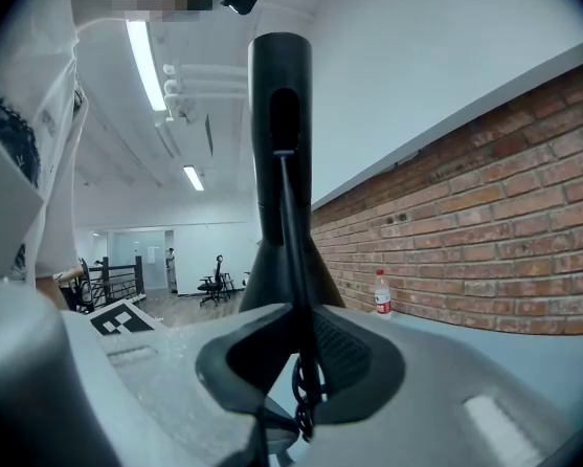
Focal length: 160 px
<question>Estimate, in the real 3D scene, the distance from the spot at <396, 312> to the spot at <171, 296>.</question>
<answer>about 5.3 metres</answer>
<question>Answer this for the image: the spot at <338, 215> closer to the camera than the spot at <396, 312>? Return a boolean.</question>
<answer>false</answer>
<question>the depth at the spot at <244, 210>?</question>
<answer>about 4.7 metres</answer>
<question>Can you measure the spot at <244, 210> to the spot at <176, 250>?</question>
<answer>about 2.3 metres</answer>
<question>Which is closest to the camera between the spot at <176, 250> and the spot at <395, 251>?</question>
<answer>the spot at <395, 251></answer>
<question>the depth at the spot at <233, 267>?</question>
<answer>about 4.4 metres</answer>
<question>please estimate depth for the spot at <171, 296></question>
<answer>about 3.8 metres</answer>
